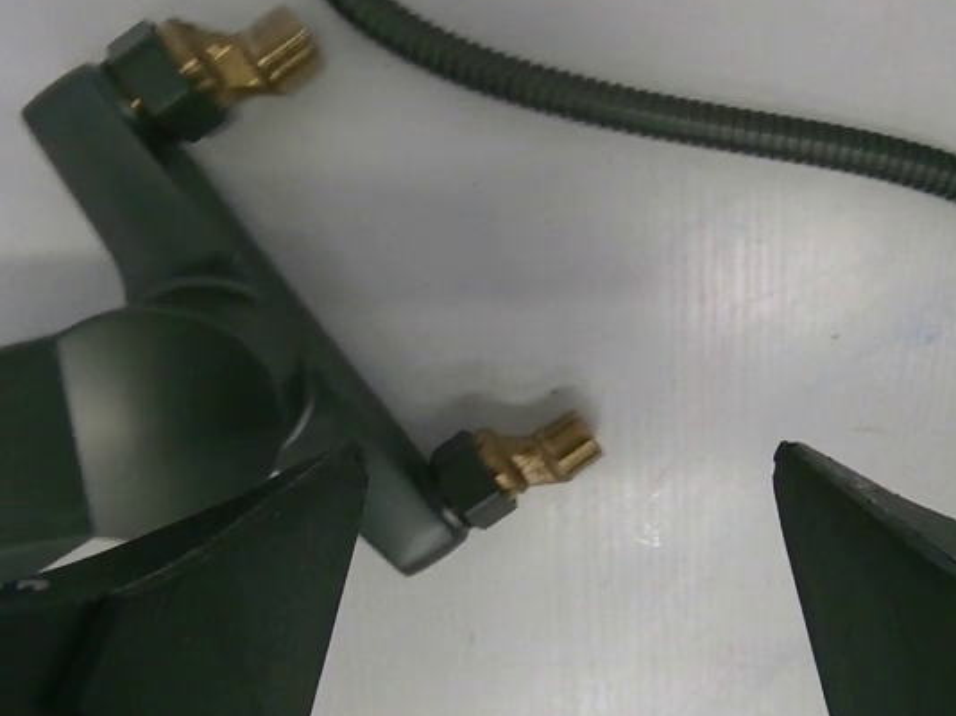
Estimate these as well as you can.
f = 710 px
In a straight line, how far is the hose from the fingertips (mm)?
The separation between the fingertips and the hose measures 121mm.
